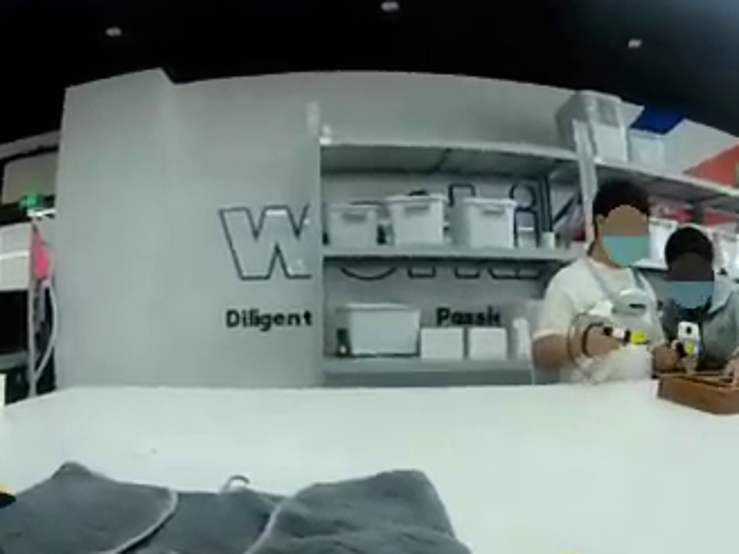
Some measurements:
closer to camera (the point at (x=350, y=442) vs the point at (x=442, y=307)) ... point at (x=350, y=442)
further back: the point at (x=656, y=334) or the point at (x=188, y=505) ... point at (x=656, y=334)
more distant of the point at (x=458, y=453) / the point at (x=12, y=323) ... point at (x=12, y=323)
the point at (x=595, y=84) z-depth (m) ... 3.14
distance between the point at (x=458, y=453) and the point at (x=350, y=442) (m) ... 0.17
3D dist the point at (x=595, y=84) to the point at (x=656, y=334) (m) ... 2.49
